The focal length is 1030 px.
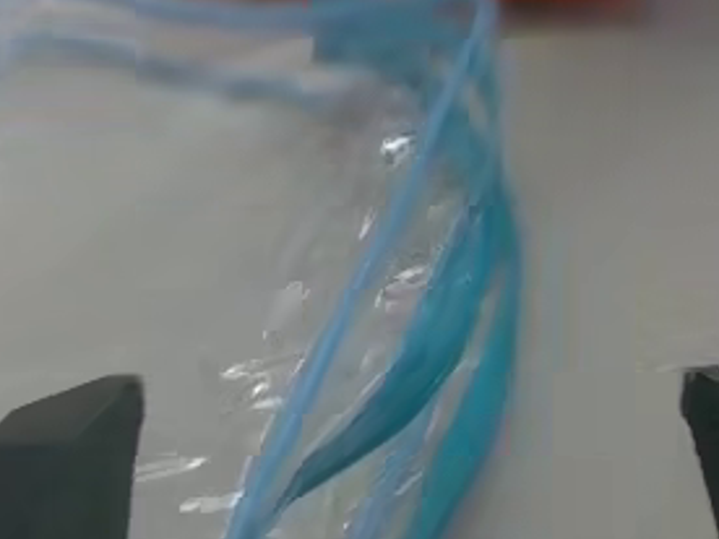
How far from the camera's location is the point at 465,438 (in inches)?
8.99

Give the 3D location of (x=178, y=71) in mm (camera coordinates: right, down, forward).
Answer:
(-59, -63, 332)

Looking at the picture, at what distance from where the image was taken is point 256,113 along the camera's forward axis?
316 millimetres

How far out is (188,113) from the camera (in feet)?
1.045

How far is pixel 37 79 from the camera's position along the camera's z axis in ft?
1.097

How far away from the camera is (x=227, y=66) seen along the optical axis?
333mm

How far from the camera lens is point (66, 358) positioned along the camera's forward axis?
25.4 cm

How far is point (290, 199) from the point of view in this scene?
290mm

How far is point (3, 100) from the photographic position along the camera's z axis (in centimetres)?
32.8

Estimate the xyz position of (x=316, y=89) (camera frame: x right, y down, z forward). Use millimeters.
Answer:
(-14, -55, 322)

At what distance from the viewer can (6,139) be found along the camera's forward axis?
1.029ft
